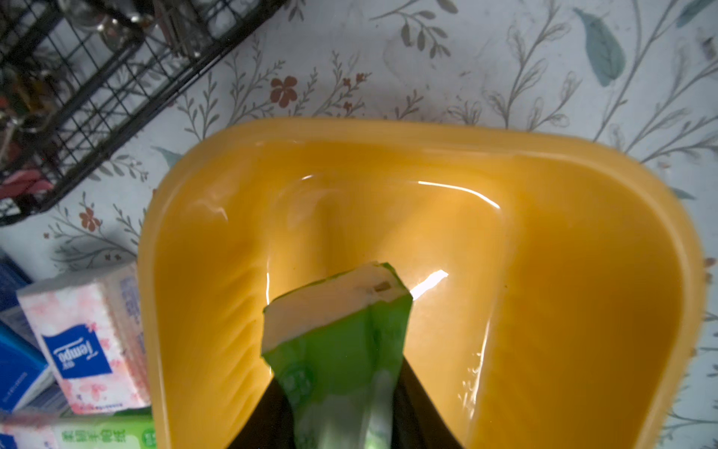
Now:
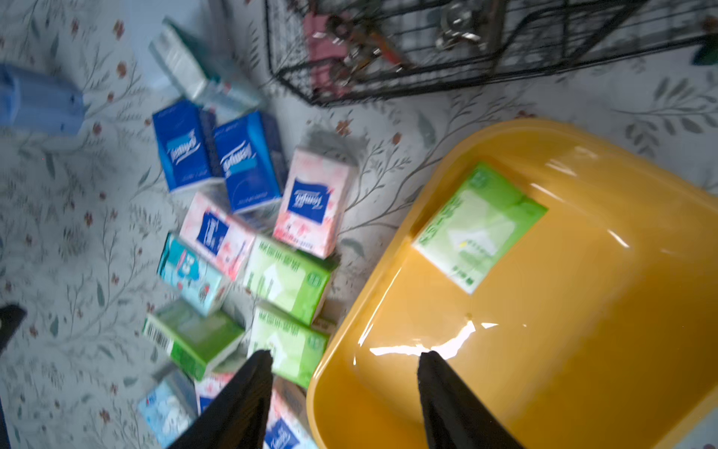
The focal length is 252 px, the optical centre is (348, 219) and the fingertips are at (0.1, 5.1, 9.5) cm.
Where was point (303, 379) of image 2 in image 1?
out of view
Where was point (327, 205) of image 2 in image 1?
[102, 347]
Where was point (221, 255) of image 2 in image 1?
out of view
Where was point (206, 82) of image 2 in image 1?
out of view
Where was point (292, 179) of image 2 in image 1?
[40, 338]
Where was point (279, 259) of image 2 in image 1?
[97, 440]
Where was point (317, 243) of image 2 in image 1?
[124, 395]
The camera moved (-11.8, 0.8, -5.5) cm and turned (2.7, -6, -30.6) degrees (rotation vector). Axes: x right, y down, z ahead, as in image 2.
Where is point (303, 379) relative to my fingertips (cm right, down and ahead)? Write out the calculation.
Match in image 1: out of view, so can't triangulate
Estimated depth ≈ 22.5 cm
Right of the camera ≈ -3.9 cm
Down from the camera ≈ 13.3 cm
Offset = (right, down, depth) - fingertips = (-3.9, 13.3, 22.5) - (0.1, 5.1, 9.5) = (-4.0, 8.2, 13.0) cm
Would the fingertips close on that exact spot? no
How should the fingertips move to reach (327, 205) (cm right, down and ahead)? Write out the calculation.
Match in image 1: (102, 347)
Lens distortion: small
Corrected for the turn = (102, 347) rotated by (-2.7, 6, 30.6) degrees = (116, 223)
Disparity in x = 116 - 327 = -211 px
Pixels from centre = 116 - 348 = -232 px
Depth = (focal length * move right - pixels from centre * move ahead) / disparity = (252 * (-11.8) - (-232) * (-5.5)) / (-211) = (-2973.6 - 1276) / (-211) = -4249.6 / (-211) = 20.1 cm
Right of the camera = (x - centre x) * depth / focal length = (327 - 348) * 20.1 / 252 = -1.7 cm
Down from the camera = (y - centre y) * depth / focal length = (205 - 219) * 20.1 / 252 = -1.1 cm
Offset = (right, down, depth) - fingertips = (-1.7, -1.1, 20.1) - (0.1, 5.1, 9.5) = (-1.8, -6.2, 10.6) cm
Would the fingertips close on that exact spot? no
